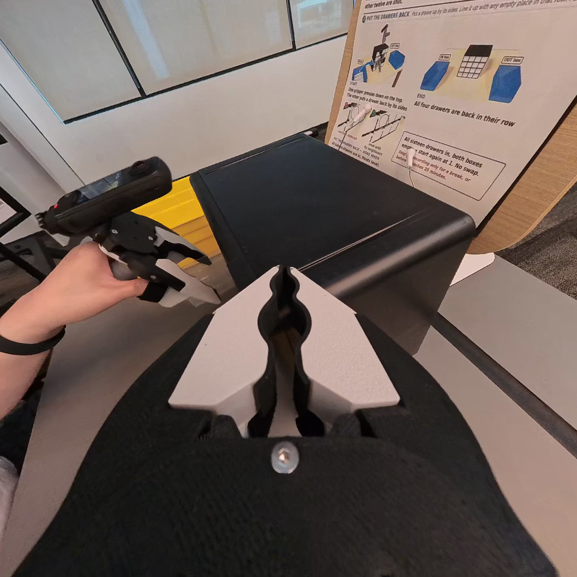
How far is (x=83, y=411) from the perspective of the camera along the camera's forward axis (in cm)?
35.4

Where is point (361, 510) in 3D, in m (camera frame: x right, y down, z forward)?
(0.013, 0.039, 0.043)

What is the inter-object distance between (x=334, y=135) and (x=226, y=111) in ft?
8.871

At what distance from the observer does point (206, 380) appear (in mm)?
70

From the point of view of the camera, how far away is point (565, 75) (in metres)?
0.175

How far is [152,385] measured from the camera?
0.069 m

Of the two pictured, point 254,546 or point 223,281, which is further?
point 223,281

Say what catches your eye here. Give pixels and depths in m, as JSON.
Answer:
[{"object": "grey table", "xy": [515, 328], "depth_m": 0.319}, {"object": "instruction sheet", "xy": [437, 109], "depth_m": 0.255}, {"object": "black cabinet", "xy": [312, 203], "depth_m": 0.206}, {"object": "yellow bin", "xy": [184, 212], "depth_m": 0.624}]

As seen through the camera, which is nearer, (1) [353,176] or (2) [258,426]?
(1) [353,176]

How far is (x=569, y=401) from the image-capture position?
0.260 metres

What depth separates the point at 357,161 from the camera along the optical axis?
238mm

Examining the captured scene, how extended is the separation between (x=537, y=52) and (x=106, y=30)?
296.7cm

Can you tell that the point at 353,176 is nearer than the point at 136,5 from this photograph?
Yes

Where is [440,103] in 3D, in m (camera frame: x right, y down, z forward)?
(0.158, -0.192, 0.251)

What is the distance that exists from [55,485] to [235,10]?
3.232 meters

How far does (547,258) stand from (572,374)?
4.528 feet

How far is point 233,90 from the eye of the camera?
240.6 centimetres

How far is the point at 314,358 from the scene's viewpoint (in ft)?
0.253
